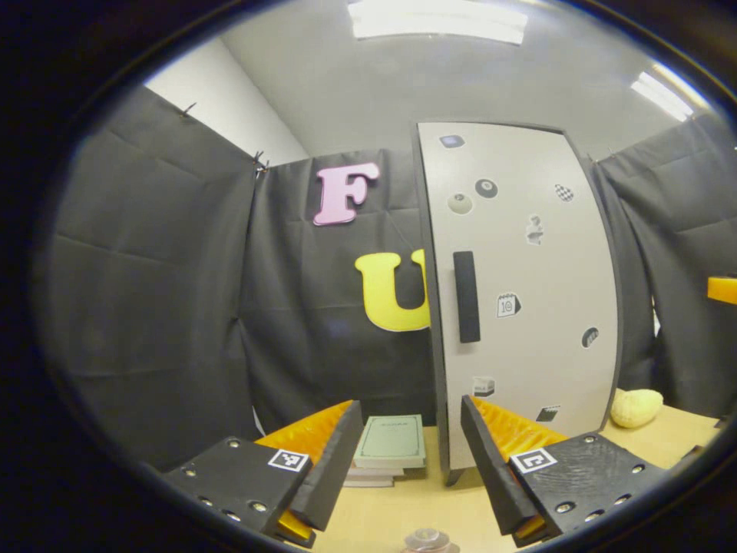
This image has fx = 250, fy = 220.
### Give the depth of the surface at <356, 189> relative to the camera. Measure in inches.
42 in

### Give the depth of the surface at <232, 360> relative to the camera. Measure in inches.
33 in

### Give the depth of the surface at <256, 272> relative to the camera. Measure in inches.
39 in

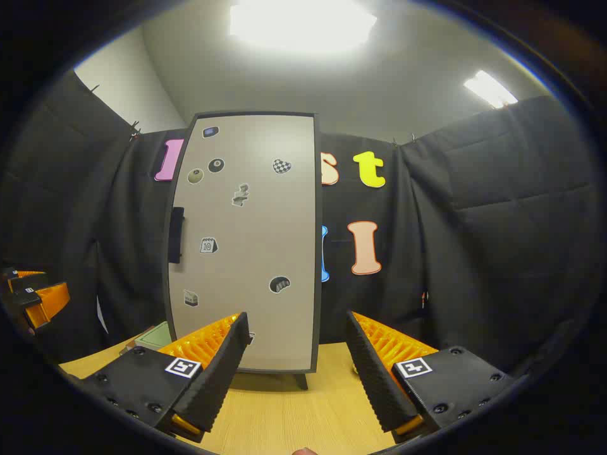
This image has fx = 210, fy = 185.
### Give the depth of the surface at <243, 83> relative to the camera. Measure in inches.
67 in

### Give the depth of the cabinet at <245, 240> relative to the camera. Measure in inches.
17 in

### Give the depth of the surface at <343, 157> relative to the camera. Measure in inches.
43 in

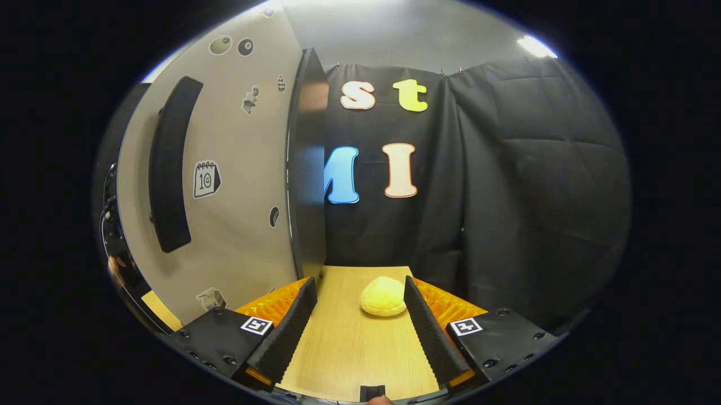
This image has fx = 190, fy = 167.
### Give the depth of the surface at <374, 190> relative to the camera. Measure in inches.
34 in

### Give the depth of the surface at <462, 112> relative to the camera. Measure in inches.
29 in

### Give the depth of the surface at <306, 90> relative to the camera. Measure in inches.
14 in

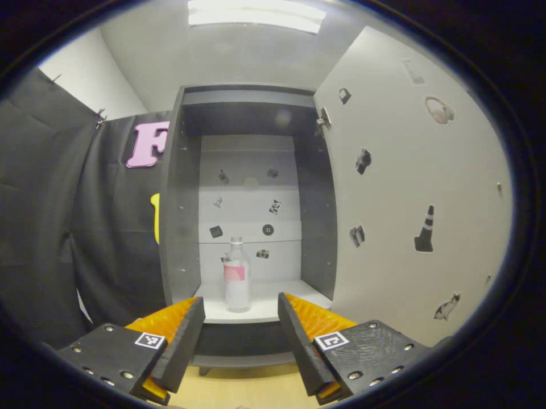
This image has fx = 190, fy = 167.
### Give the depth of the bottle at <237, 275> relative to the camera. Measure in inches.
15 in

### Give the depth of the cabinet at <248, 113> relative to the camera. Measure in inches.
20 in

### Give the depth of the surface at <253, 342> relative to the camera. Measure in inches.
17 in

